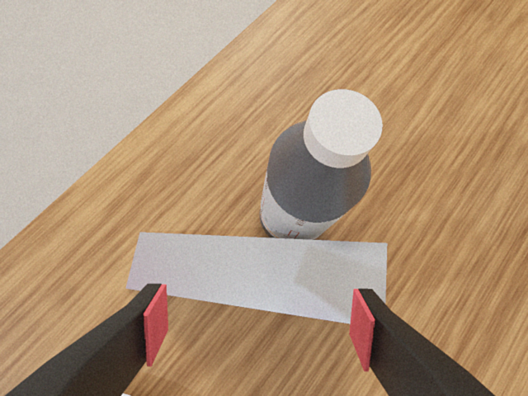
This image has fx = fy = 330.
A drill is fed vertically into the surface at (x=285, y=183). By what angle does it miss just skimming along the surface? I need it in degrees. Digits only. 26
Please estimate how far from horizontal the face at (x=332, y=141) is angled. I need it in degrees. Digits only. 0
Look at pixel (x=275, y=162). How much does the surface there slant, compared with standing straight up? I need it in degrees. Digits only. 26
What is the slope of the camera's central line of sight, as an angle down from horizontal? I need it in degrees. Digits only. 73
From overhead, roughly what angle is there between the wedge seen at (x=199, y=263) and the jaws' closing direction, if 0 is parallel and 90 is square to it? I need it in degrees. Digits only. 7
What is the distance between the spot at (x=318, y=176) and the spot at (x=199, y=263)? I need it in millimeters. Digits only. 120
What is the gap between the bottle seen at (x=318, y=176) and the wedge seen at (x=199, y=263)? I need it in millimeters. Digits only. 6
